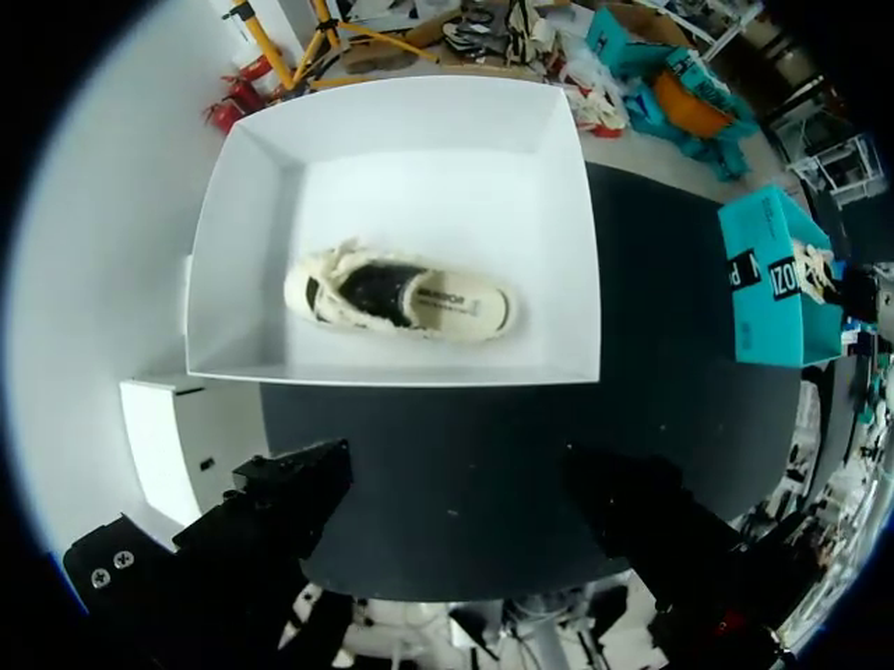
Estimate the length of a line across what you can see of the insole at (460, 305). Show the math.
True size ≈ 6.3 cm
Endpoints: (453, 334), (468, 277)
Apparent size = √((468 - 453)² + (334 - 277)²) = 59 px
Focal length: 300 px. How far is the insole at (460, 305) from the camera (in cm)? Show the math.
Depth = focal length × true size / apparent size = 300 × 6.3 / 59 = 32.0 cm
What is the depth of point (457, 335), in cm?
30.8
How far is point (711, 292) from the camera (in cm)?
35.5
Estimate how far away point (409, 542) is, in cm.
34.8
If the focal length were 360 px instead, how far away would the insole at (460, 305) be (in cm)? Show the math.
Depth = focal length × true size / apparent size = 360 × 6.3 / 59 = 38.4 cm
